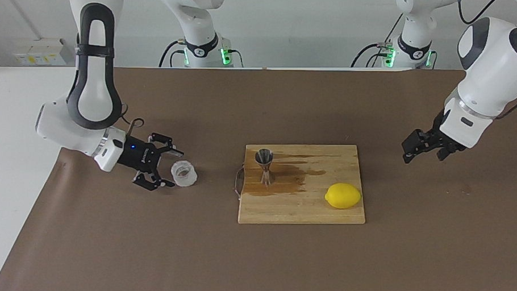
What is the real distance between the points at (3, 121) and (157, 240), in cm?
67.7
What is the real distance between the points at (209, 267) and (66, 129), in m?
0.451
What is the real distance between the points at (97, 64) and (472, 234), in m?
0.966
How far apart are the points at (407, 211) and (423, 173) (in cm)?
13.2
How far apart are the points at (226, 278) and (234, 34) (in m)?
1.399
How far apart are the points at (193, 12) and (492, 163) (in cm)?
107.4
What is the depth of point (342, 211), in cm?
91.0
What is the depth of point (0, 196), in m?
0.942
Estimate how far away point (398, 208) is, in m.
0.940
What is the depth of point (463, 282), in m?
0.829
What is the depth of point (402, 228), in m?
0.906
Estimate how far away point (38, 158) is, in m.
1.016
